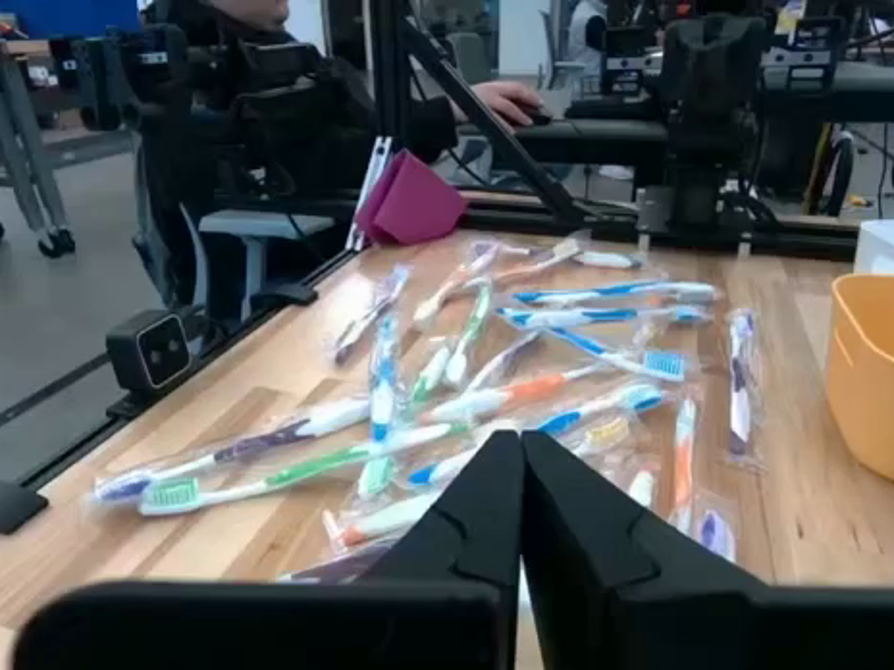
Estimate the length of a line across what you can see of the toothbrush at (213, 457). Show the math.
Physical size ≈ 16.2 cm
Opposite edges: (97, 498), (368, 404)
Size in the image = √((368 − 97)² + (498 − 404)²) = 287 px
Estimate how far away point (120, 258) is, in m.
3.02
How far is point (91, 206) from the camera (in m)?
3.81
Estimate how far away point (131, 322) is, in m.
0.43
